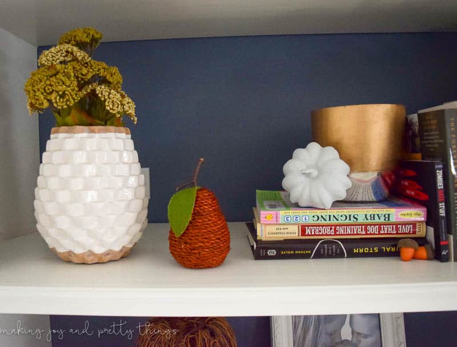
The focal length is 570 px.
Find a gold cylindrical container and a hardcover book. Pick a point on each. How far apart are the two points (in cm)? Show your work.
Gold cylindrical container: at (364, 143), depth: about 82.4 cm
Hardcover book: at (323, 248), depth: about 77.6 cm
Gap across the image: about 15.9 cm
Depth gap = 82.4 - 77.6 = 4.8 cm
Total distance = sqrt(gap across the image^2 + depth gap^2) = sqrt(15.9^2 + 4.8^2) = 16.6 cm
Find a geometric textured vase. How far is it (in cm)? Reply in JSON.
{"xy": [90, 194], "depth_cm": 74.0}
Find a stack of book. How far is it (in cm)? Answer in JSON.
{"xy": [333, 228], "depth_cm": 77.7}
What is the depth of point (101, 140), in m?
0.753
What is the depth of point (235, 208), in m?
1.039
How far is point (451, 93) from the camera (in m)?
1.030
